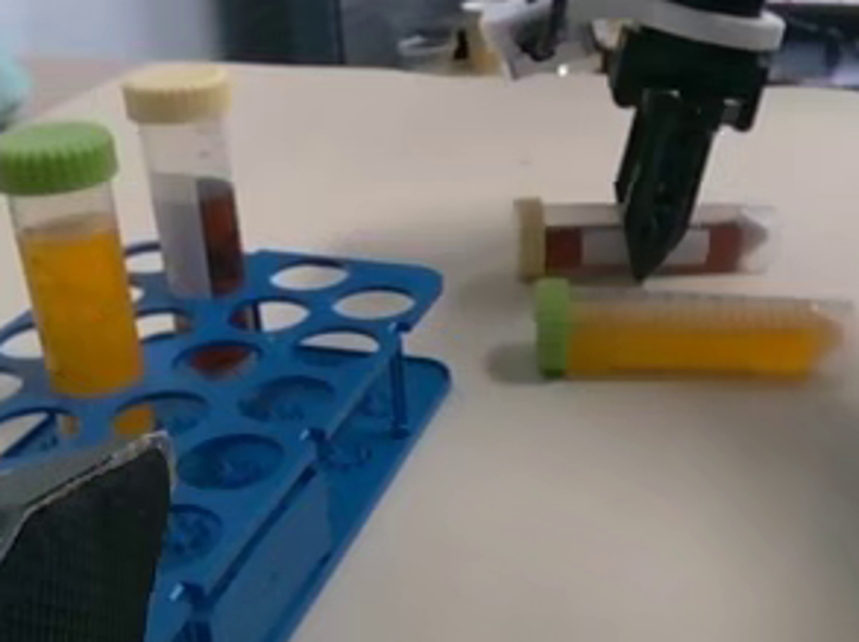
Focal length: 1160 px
Query: What's the biggest dimension of the yellow tube @ (593, 332)? No need to be exact. Write numbers in words.
Result: Eleven centimetres.
Query: Does the yellow tube @ (593, 332) stretch wider than 1 centimetre? Yes or no?
Result: Yes.
